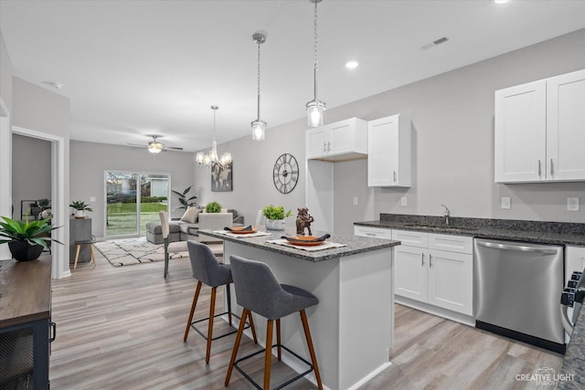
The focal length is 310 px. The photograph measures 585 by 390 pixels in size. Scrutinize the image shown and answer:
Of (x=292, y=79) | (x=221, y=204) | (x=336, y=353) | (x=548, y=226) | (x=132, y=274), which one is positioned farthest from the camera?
(x=221, y=204)

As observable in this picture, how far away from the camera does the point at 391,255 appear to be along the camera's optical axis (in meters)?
2.28

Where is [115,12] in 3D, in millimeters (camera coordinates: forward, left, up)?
(2494, 1437, 1485)

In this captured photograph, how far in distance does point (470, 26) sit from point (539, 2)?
48 cm

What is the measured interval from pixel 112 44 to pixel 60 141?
230 cm

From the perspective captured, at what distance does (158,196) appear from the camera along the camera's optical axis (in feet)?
31.5

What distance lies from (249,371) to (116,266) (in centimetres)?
417

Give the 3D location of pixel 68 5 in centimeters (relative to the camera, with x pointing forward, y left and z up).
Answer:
(240, 176, 149)

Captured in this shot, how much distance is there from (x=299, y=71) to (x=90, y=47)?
2.19 metres

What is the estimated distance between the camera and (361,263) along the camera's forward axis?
2.04m

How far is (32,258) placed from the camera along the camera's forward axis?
205 cm

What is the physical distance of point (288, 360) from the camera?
7.57 ft

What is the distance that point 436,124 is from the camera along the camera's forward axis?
12.3 feet

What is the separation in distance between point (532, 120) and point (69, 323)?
15.6 feet

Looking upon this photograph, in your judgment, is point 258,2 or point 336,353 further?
point 258,2

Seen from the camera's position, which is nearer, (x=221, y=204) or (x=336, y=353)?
(x=336, y=353)

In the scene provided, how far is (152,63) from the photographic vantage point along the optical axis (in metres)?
3.43

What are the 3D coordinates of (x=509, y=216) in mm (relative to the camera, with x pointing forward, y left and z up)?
(3143, -2222, -224)

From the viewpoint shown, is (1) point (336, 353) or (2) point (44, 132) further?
(2) point (44, 132)

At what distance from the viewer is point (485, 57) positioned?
3.25 metres

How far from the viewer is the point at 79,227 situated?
5301mm

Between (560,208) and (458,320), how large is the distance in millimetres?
1414

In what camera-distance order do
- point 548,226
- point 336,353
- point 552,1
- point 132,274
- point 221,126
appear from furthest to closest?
1. point 221,126
2. point 132,274
3. point 548,226
4. point 552,1
5. point 336,353
